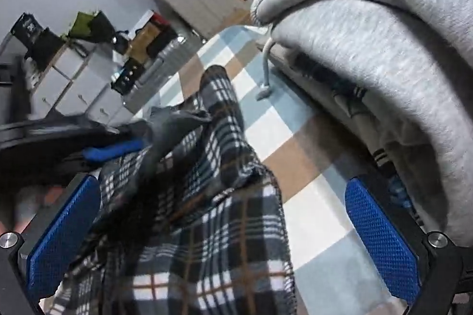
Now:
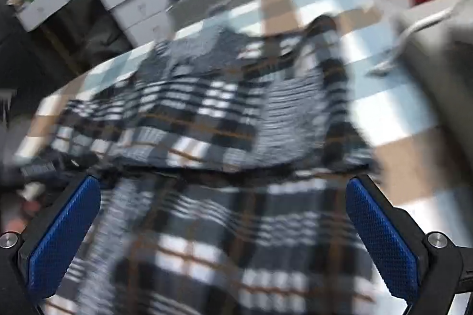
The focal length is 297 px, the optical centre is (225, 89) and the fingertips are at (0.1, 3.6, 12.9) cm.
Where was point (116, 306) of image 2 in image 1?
out of view
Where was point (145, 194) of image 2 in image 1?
[121, 256]
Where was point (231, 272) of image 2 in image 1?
[185, 287]
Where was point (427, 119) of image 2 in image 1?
[304, 115]
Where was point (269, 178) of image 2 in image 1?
[199, 211]
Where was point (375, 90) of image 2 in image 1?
[265, 109]
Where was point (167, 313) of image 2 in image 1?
out of view
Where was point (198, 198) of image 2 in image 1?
[156, 244]
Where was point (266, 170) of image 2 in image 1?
[193, 205]
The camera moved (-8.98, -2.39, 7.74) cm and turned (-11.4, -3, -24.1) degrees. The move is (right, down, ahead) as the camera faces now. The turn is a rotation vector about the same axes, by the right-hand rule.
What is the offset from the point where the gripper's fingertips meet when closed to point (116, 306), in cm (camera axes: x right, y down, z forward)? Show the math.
Match in image 1: out of view, so can't triangulate
Depth by eye ≈ 16.6 cm
Right of the camera ≈ -8.1 cm
Down from the camera ≈ 16.1 cm
From the fingertips = (right, down, depth) - fingertips = (-8.1, 16.1, 16.6) - (0.1, 3.6, 12.9) = (-8.2, 12.5, 3.7) cm
If I closed now, would that point be between the fingertips? no
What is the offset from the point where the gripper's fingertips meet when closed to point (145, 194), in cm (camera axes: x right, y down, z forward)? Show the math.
Match in image 1: (121, 256)
Lens distortion: too large to triangulate
Depth by eye ≈ 25.2 cm
Right of the camera ≈ -7.3 cm
Down from the camera ≈ 9.6 cm
From the fingertips = (right, down, depth) - fingertips = (-7.3, 9.6, 25.2) - (0.1, 3.6, 12.9) = (-7.4, 6.0, 12.3) cm
If I closed now, would that point be between the fingertips? no
